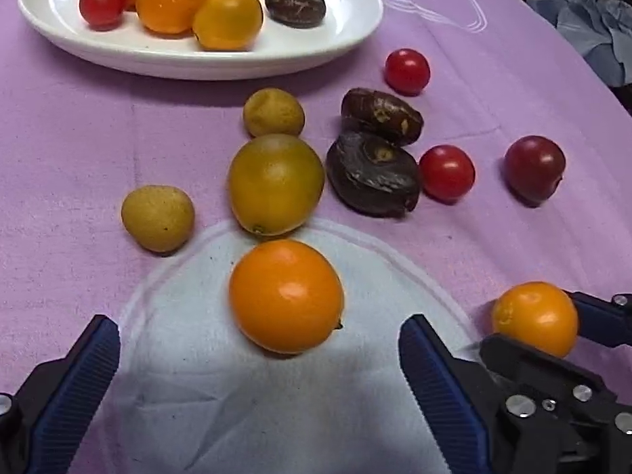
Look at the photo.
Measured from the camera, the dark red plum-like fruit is 8 in away.
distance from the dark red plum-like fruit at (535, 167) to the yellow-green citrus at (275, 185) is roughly 6 in
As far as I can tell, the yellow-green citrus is 6 in from the camera.
